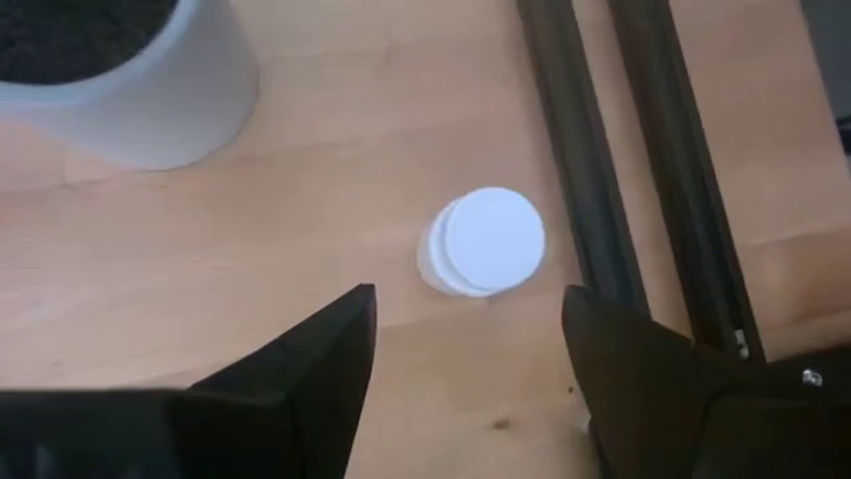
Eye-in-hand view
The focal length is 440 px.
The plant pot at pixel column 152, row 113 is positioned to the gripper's left.
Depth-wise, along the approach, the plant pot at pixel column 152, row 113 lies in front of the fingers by 6.5 centimetres.
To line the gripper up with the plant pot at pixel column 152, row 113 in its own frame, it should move 10.8 centimetres to the left and 4.5 centimetres up.
